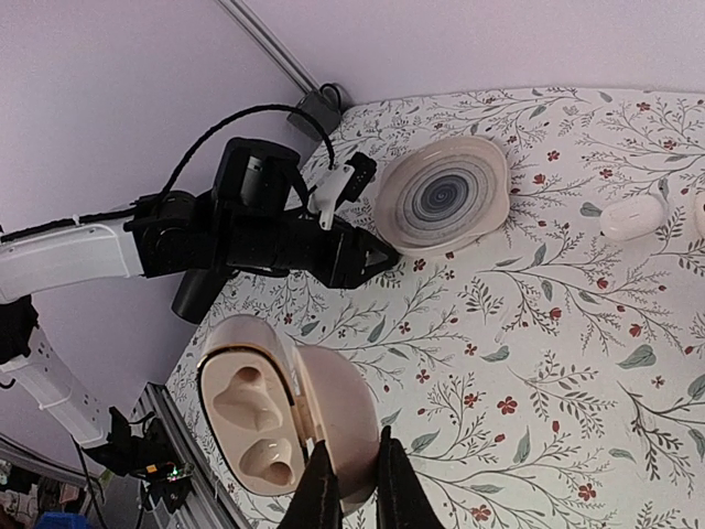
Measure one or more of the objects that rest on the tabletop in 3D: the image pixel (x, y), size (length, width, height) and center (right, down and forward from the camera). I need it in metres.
1. white oval soap: [640, 215], [0.065, 0.034, 0.025], [0.263, -0.040, 0.284] m

